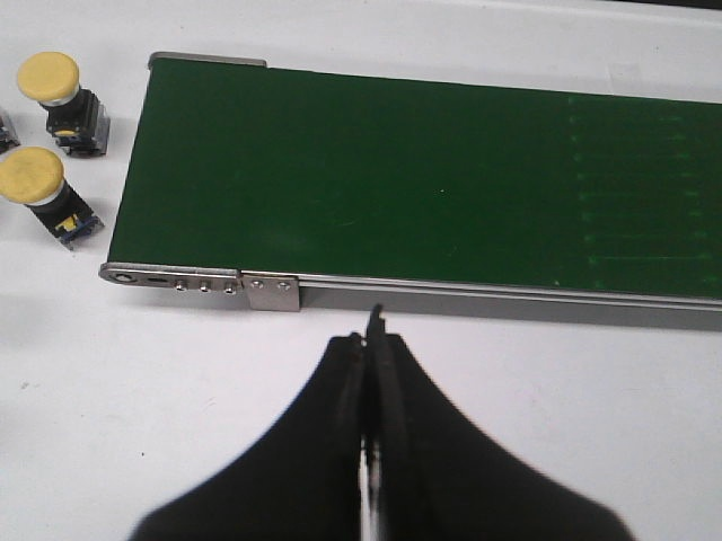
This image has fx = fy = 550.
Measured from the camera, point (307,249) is 0.33 meters away.
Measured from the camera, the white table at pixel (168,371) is 0.37 meters away.
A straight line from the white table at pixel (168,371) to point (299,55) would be 0.28 meters long.
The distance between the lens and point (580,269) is 0.34 meters.
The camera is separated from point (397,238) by 0.34 meters.
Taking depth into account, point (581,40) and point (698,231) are 0.23 meters apart.
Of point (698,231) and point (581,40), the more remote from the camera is point (581,40).
